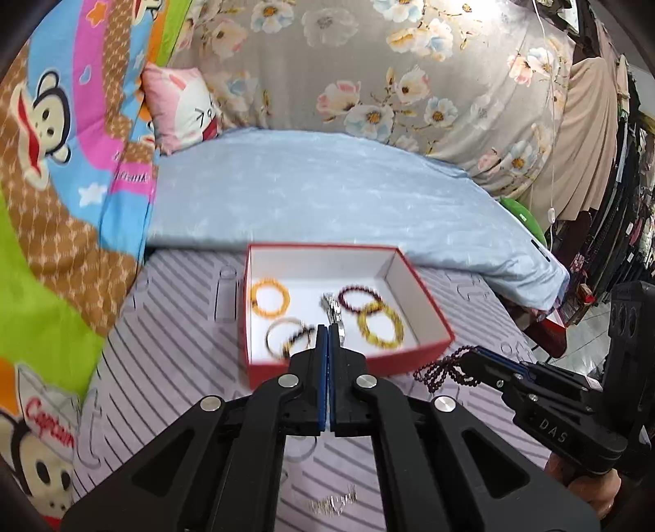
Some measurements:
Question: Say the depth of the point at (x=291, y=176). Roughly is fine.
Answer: 62 centimeters

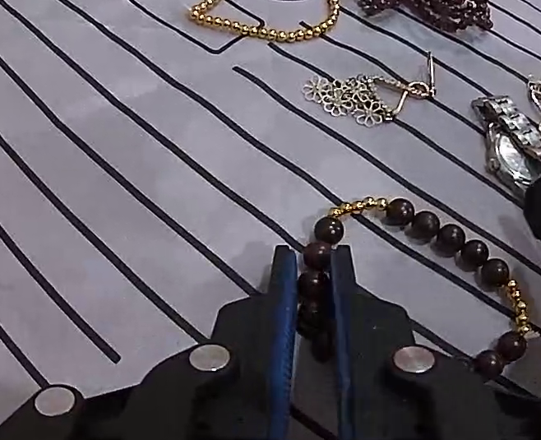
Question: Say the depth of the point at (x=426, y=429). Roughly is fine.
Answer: 7 centimeters

